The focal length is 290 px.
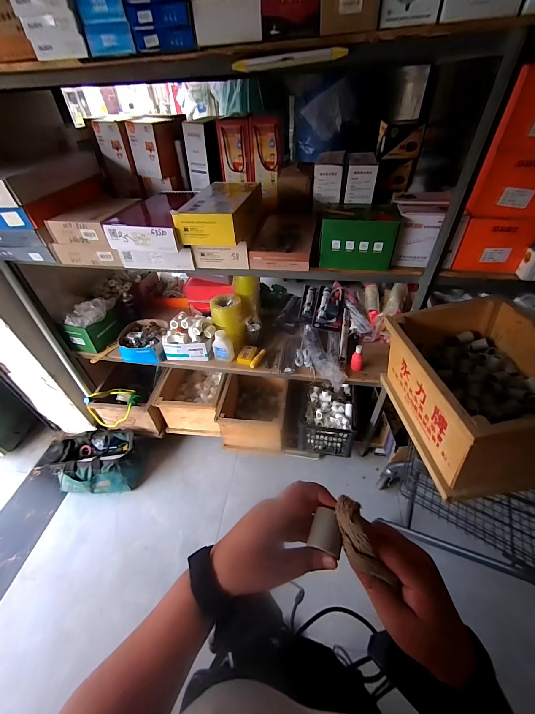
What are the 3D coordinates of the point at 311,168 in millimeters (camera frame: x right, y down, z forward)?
(159, -686, 1063)

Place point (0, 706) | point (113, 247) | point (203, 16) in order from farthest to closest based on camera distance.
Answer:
point (0, 706) > point (113, 247) > point (203, 16)

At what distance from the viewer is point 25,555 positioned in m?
1.31

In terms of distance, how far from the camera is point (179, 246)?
0.86m

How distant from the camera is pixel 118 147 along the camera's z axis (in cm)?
109.5

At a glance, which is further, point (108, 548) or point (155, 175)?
point (108, 548)

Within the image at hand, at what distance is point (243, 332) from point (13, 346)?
113.8cm

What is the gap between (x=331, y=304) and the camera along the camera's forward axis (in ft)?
4.92

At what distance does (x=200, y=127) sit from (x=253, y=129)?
19.4 centimetres

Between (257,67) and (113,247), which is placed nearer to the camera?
(257,67)

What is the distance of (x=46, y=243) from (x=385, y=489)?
1.65m

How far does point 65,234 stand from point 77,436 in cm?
109.0

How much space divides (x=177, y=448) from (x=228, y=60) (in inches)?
63.04

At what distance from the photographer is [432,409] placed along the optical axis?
0.68 metres

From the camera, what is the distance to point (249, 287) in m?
1.31

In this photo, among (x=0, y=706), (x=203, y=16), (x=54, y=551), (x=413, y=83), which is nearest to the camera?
(x=203, y=16)

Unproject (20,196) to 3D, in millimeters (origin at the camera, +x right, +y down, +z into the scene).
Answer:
(-699, -454, 828)

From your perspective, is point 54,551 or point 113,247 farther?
point 54,551

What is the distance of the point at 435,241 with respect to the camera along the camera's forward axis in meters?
0.80

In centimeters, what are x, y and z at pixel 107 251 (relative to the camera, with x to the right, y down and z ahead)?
(-50.9, -33.6, 92.8)

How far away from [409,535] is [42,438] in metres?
1.98

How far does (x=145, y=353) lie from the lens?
4.197ft

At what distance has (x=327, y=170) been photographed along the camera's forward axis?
1.04 m
